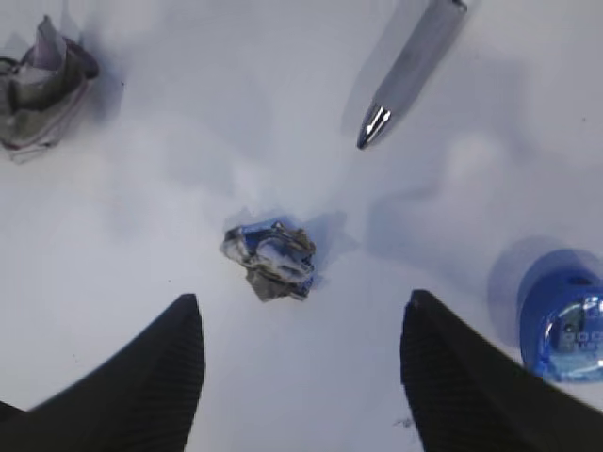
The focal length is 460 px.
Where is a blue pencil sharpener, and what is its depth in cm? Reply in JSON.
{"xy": [562, 308], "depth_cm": 16.2}
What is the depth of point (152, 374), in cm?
8.4
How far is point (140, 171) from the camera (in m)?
0.183
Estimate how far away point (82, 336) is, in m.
0.204
